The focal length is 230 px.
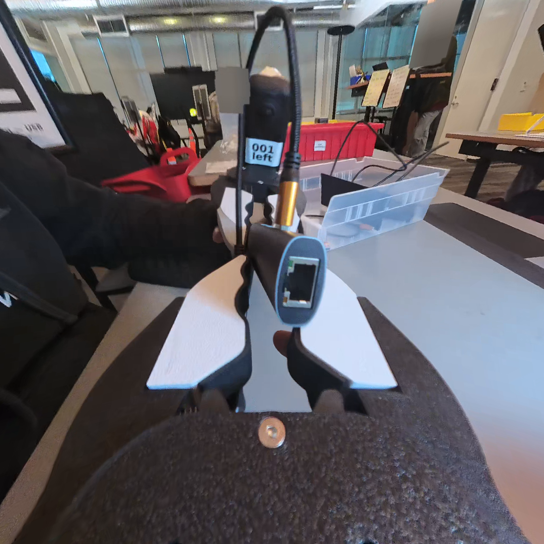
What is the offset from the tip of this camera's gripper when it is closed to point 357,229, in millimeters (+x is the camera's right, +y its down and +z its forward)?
(153, -68, 263)

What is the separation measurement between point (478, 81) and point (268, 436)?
6.169m

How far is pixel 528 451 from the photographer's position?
16.2 centimetres

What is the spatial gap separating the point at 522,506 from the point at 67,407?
1.126ft

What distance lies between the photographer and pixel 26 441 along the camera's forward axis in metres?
0.181

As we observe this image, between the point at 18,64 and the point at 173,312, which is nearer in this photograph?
the point at 173,312

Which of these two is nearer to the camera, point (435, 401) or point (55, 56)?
point (435, 401)

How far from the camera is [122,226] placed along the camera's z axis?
1.153 feet

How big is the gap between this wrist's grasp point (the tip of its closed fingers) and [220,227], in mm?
64

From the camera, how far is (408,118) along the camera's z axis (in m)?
2.941

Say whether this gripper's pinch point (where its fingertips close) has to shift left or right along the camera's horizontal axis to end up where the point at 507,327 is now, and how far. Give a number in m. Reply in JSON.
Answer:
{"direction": "right", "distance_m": 0.260}

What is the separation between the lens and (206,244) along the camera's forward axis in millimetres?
354

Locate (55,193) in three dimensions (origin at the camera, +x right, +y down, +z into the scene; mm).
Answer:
(-285, -103, 301)

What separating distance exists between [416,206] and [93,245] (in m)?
0.574

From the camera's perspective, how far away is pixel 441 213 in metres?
0.516

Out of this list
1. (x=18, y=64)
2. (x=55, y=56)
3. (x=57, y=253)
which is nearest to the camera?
(x=57, y=253)

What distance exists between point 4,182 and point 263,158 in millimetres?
294

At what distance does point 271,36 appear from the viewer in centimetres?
488.7

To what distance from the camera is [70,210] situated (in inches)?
12.41

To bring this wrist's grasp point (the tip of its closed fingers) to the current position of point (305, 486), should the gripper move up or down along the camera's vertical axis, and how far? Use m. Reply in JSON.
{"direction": "down", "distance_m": 0.048}

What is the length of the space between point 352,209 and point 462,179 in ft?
13.568

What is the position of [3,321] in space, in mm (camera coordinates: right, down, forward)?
(-241, 45, 206)

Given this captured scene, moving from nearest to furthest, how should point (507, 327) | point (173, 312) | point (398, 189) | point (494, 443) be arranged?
point (173, 312) < point (494, 443) < point (507, 327) < point (398, 189)

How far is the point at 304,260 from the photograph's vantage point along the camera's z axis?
0.072 metres

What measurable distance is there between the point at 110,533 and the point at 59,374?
0.261m

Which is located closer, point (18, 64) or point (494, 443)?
point (494, 443)

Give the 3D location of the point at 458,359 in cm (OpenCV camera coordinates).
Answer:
(18.2, 8.5, 22.4)
